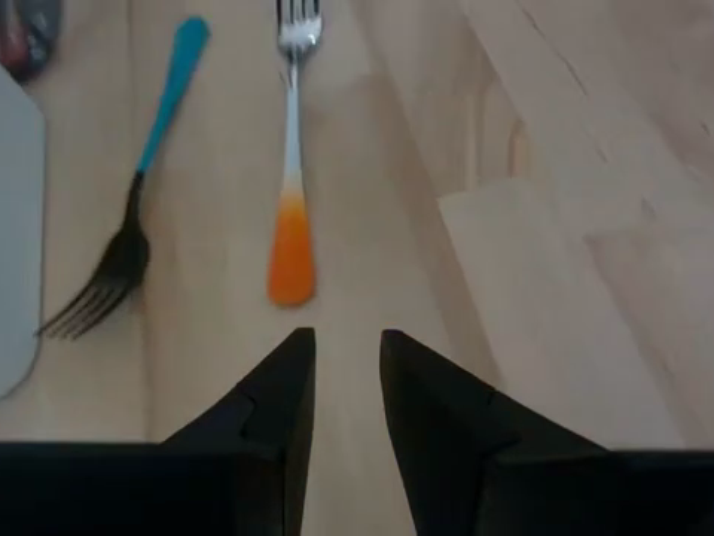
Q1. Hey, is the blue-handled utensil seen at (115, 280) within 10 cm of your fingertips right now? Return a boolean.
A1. false

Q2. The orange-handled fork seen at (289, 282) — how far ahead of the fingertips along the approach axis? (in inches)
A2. 3.6 in

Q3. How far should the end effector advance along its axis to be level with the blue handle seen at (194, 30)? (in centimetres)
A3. 21.7 cm

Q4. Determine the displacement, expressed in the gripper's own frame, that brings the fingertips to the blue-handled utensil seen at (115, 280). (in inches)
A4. left 4.0 in; down 1.0 in; forward 4.4 in

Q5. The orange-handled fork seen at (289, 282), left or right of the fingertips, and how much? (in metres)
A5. left 0.020 m

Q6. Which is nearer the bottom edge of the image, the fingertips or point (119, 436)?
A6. point (119, 436)

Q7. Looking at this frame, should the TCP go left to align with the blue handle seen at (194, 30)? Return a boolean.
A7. true

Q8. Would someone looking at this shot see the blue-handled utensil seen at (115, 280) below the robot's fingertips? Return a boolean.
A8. false

